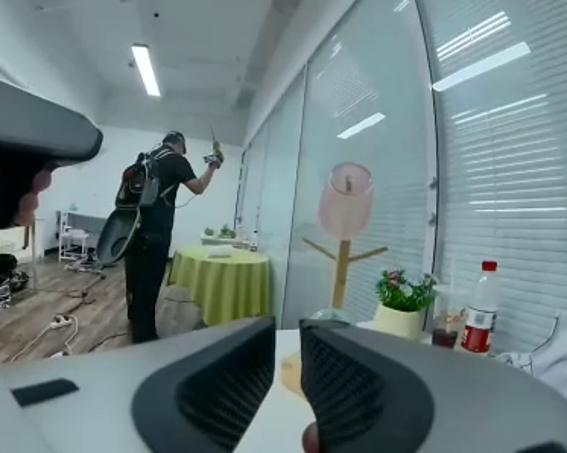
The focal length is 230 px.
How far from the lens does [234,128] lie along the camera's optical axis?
4089mm

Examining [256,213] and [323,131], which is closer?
[323,131]

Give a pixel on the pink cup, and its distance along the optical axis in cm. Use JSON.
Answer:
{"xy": [345, 198], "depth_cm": 25.8}

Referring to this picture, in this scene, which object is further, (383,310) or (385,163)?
(385,163)

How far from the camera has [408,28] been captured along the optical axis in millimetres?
629

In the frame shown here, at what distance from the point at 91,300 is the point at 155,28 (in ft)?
10.694

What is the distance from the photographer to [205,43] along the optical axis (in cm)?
244.0

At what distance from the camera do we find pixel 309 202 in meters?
1.372

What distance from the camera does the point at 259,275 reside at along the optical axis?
1.719 metres

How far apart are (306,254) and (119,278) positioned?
2675 mm

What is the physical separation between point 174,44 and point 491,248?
3.795 meters

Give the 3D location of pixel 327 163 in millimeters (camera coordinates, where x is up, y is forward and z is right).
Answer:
(341, 1199, 240)

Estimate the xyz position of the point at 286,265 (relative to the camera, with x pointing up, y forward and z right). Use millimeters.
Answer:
(-273, 1603, 21)

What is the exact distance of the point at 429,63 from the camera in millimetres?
572

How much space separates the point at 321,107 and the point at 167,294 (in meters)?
2.522

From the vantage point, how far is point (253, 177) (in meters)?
3.042

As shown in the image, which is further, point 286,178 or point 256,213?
point 256,213

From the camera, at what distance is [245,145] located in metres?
3.913
